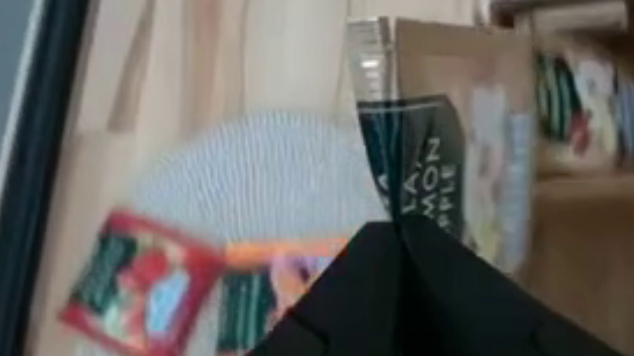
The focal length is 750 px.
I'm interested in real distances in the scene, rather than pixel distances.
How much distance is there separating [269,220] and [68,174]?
14.0 cm

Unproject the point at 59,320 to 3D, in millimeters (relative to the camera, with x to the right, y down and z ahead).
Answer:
(-133, 73, 396)

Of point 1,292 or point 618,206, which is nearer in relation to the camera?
point 618,206

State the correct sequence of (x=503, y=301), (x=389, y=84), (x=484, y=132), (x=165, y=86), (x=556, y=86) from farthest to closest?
1. (x=165, y=86)
2. (x=556, y=86)
3. (x=484, y=132)
4. (x=389, y=84)
5. (x=503, y=301)

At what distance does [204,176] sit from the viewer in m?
0.397

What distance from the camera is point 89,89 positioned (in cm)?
45.6

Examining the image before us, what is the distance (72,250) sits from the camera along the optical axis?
0.423 meters

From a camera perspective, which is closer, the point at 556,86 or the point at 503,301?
the point at 503,301

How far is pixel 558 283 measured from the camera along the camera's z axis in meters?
0.321

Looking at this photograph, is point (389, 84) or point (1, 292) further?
point (1, 292)

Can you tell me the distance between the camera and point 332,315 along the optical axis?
0.247ft

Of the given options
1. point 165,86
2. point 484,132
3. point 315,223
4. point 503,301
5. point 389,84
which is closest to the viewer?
point 503,301

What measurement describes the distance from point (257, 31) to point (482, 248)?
12.24 inches

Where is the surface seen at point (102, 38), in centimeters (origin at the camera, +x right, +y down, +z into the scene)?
(-13.3, -8.8, 46.5)

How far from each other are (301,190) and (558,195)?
131mm

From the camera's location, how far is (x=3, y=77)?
169.5 cm

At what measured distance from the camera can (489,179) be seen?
13.6cm

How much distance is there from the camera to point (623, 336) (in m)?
0.305

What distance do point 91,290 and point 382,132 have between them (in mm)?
315

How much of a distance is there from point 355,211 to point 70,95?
207 millimetres

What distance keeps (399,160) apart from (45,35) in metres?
0.405

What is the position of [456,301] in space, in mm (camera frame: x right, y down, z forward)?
(14, 13, 78)

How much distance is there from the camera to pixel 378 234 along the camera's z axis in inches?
3.91
